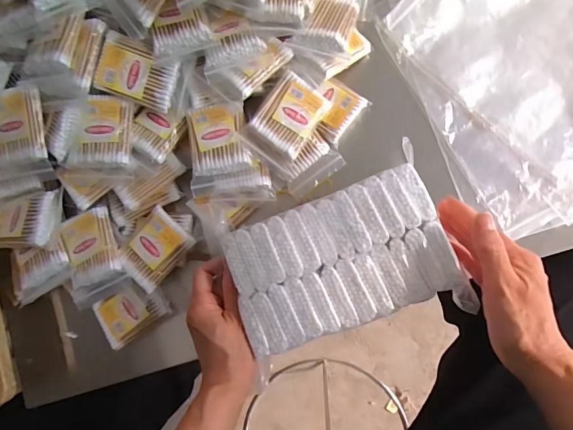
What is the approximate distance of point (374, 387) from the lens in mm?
820

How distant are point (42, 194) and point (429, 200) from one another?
1.230ft

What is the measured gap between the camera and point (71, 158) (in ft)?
1.257

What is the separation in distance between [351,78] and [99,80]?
0.850ft

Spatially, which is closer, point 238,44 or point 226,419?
point 226,419

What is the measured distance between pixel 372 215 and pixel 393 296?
0.071 metres

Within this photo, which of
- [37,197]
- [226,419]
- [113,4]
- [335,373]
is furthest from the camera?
[335,373]

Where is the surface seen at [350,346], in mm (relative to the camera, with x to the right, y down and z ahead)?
(135, 278, 835)

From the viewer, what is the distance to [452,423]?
1.200 feet

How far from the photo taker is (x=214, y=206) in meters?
0.400

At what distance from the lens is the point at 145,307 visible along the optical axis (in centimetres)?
41.4

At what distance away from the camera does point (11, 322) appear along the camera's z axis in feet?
1.384

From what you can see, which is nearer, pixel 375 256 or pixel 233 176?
pixel 375 256

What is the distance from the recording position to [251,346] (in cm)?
34.5

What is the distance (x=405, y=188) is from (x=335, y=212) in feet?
0.209

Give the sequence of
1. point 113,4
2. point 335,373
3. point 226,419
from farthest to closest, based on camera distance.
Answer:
point 335,373 > point 113,4 > point 226,419

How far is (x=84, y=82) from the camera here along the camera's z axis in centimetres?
36.8

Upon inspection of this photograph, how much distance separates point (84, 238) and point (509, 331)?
1.319 ft

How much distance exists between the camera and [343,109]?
410 mm

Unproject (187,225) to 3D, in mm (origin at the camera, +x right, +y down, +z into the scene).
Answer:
(-106, 11, 419)

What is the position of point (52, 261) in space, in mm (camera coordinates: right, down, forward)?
(-233, 46, 392)

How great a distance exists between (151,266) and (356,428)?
629 millimetres

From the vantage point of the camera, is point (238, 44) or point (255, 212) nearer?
point (238, 44)
